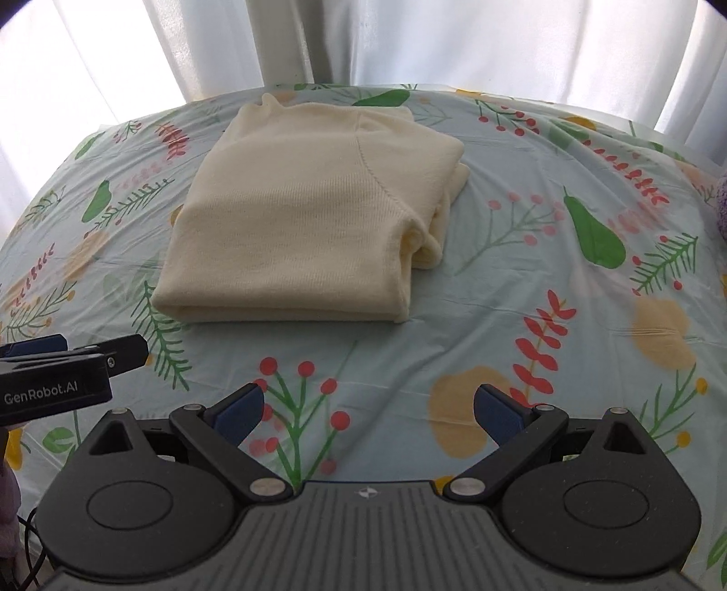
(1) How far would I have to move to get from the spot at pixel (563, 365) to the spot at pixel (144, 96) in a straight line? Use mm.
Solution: 763 millimetres
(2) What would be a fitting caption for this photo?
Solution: A robot gripper faces a folded cream knit garment on a table covered with a leaf-and-berry print.
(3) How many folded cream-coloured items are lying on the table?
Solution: There is one folded cream-coloured item on the table.
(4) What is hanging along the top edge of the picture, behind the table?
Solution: It is a sheer white curtain.
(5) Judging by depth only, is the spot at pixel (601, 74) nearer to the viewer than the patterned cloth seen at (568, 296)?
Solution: Nope
